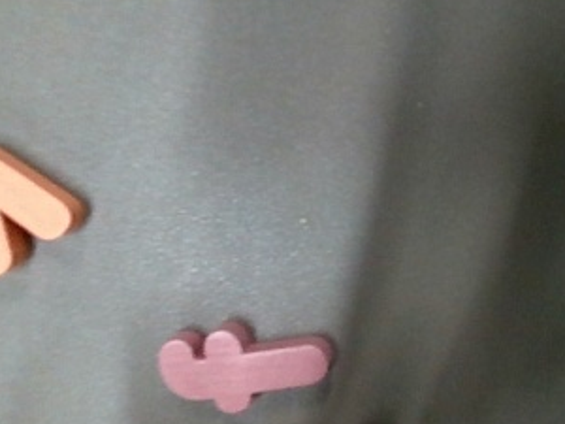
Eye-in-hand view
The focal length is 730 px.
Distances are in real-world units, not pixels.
How far is the point at (34, 193) located from the point at (262, 198)? Answer in a sentence.
The actual distance between the point at (34, 193) and the point at (262, 198) is close to 1.7 inches.
At what distance from the camera does the point at (198, 202) appear? Answer in a sentence.
In camera coordinates, the point at (198, 202) has a depth of 6.0 inches.
How distant is the point at (456, 115) from the point at (198, 202)? Answer in a sentence.
In the real scene, the point at (198, 202) and the point at (456, 115) are separated by 2.2 inches, point to point.
How far does the point at (127, 289) lie from the point of view of this shot? Answer in a sentence.
From the lens, the point at (127, 289) is about 6.1 inches away.
Please tell me the depth of the point at (483, 287) as seen from the camera. Answer in a sentence.
As far as I can tell, the point at (483, 287) is 5.7 inches from the camera.
Say whether the point at (456, 115) is located less than 10 inches from the camera that shot this.
yes
Can you tell how far the point at (34, 193) is from the camera? Answer in a sentence.
The point at (34, 193) is at a depth of 5.8 inches.
Tell me how far into the scene the point at (548, 83) sits, measured from the camera. Answer in a sentence.
Looking through the camera, the point at (548, 83) is about 5.5 inches away.
